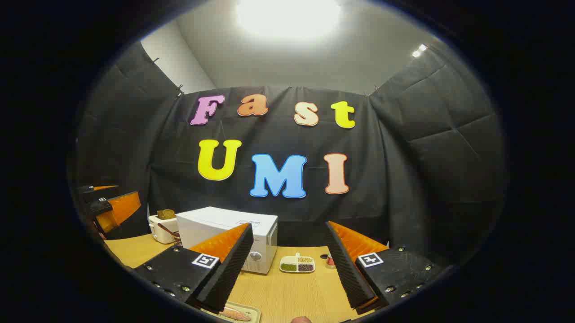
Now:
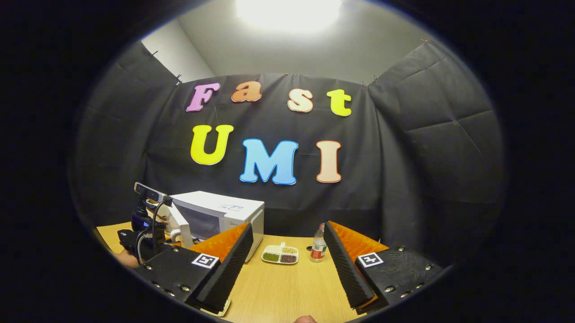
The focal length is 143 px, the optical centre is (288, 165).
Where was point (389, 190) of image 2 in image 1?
[395, 198]
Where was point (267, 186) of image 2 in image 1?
[278, 200]
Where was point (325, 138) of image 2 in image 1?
[332, 151]
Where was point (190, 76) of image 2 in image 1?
[192, 87]
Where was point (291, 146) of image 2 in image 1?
[299, 160]
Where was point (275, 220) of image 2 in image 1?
[288, 232]
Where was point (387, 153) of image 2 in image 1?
[391, 163]
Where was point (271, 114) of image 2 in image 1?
[278, 128]
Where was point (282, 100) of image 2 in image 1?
[288, 114]
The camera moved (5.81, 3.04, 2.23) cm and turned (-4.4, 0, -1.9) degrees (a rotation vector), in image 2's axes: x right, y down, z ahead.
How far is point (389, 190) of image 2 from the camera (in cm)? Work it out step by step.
Same point in image 1: (395, 198)
Lens distortion: too large to triangulate
Depth by eye ≈ 63.7 cm
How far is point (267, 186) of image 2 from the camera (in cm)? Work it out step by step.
Same point in image 1: (278, 200)
Lens distortion: too large to triangulate
Depth by eye ≈ 85.5 cm
